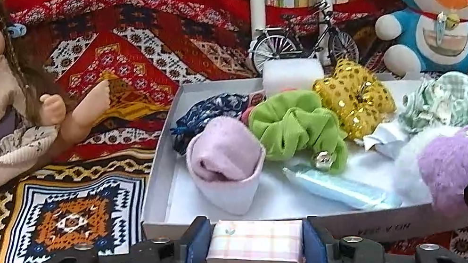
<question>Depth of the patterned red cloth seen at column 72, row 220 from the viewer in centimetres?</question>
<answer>approximately 24.0 cm</answer>
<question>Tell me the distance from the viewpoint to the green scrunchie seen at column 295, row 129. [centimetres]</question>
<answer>approximately 26.6 cm</answer>
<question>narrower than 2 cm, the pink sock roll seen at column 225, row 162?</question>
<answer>no</answer>
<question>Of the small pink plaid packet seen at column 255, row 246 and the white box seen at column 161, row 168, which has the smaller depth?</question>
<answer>the small pink plaid packet</answer>
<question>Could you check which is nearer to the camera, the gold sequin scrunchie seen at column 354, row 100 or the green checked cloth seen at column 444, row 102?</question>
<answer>the green checked cloth</answer>
